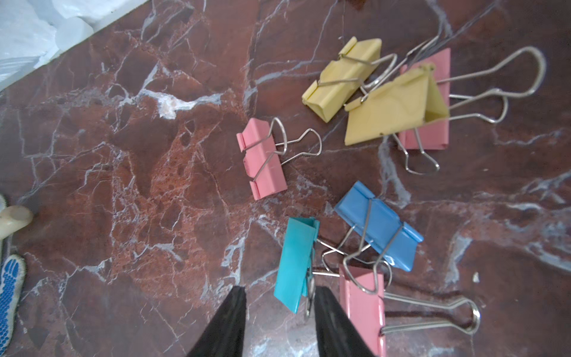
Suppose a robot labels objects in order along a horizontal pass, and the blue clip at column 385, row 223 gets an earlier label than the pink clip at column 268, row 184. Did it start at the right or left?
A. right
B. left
A. right
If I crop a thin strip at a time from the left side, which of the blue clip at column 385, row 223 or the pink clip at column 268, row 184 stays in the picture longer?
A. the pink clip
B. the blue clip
B. the blue clip
